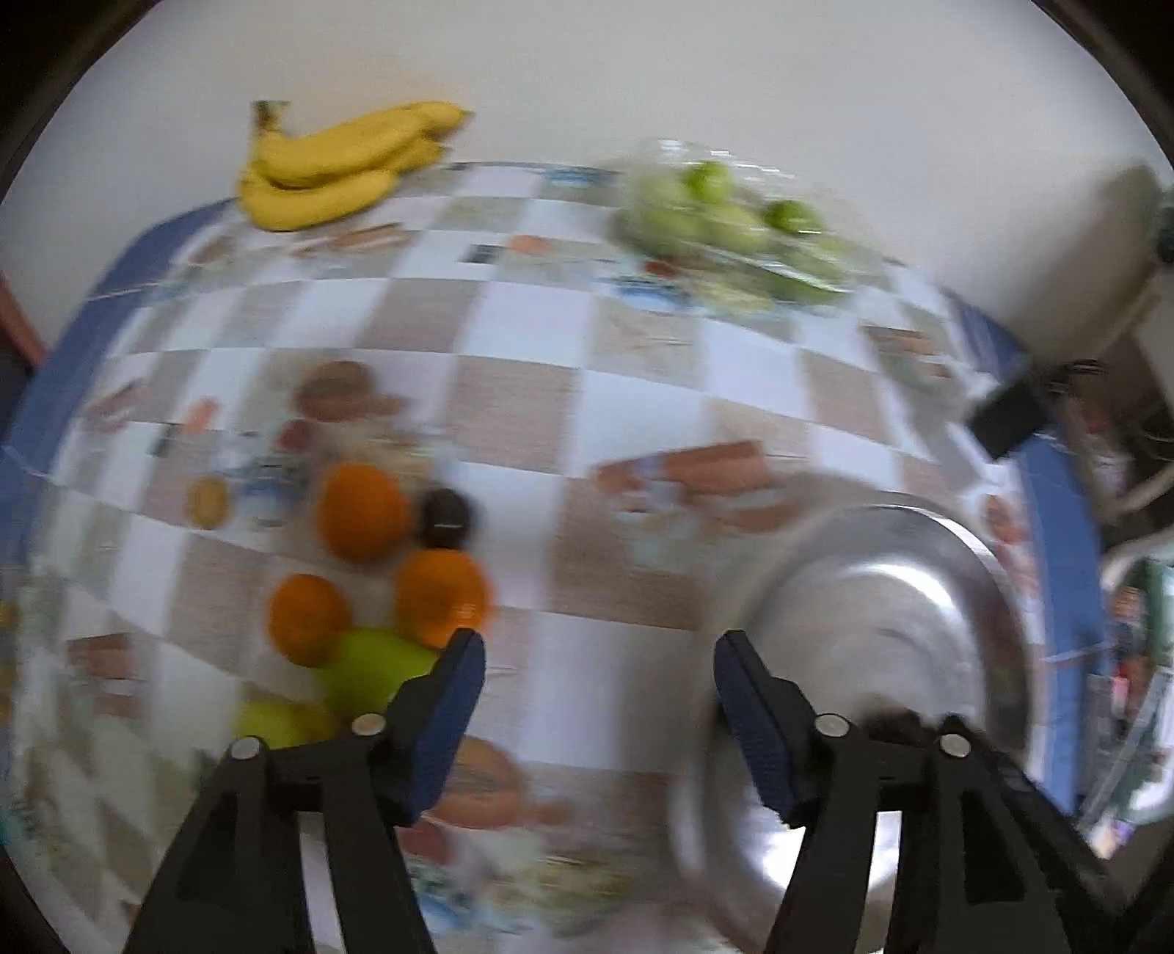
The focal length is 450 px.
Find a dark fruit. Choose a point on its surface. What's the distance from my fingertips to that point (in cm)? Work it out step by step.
Where the fingertips would meet: at (594, 634), depth ≈ 13.1 cm
Dark fruit: at (446, 518), depth ≈ 17.3 cm
Forward = object depth - fingertip depth = 17.3 - 13.1 = 4.2 cm
Right of the fingertips ≈ -5.9 cm
Down from the fingertips ≈ -3.4 cm
Straight-line distance = √(forward² + right² + down²) = √(4.2² + (-5.9)² + (-3.4)²) = 8.0 cm
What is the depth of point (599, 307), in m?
0.243
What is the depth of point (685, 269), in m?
0.269
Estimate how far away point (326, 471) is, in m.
0.192
